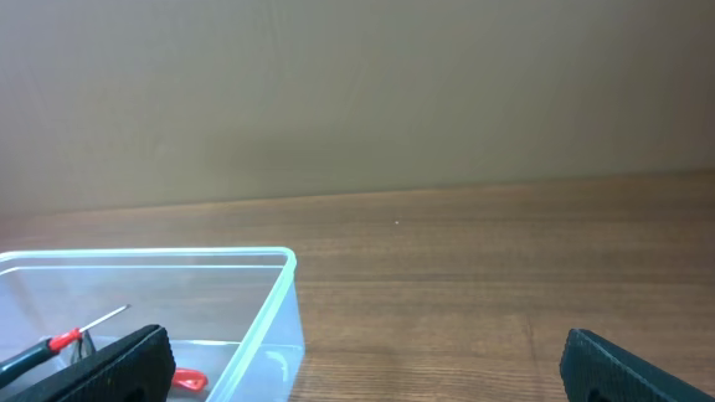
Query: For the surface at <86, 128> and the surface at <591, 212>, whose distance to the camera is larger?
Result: surface at <86, 128>
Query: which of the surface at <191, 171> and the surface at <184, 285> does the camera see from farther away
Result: surface at <191, 171>
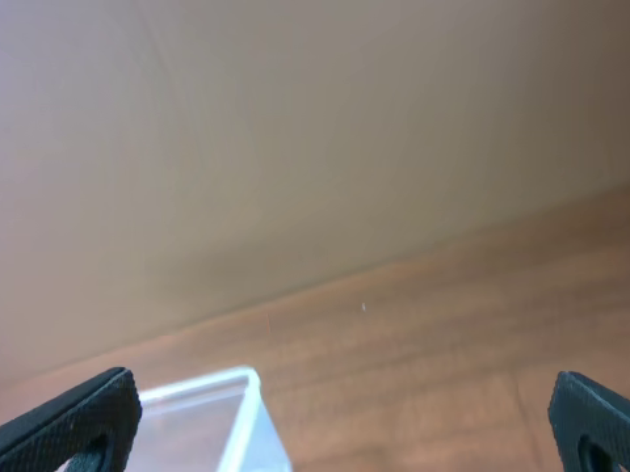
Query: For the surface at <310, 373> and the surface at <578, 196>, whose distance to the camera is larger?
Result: surface at <578, 196>
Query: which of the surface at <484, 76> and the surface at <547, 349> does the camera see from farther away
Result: surface at <484, 76>
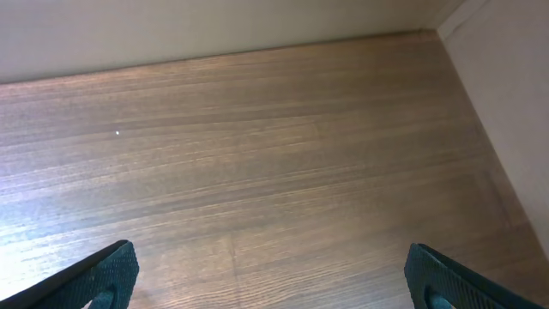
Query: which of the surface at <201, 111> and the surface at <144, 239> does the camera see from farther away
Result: surface at <201, 111>
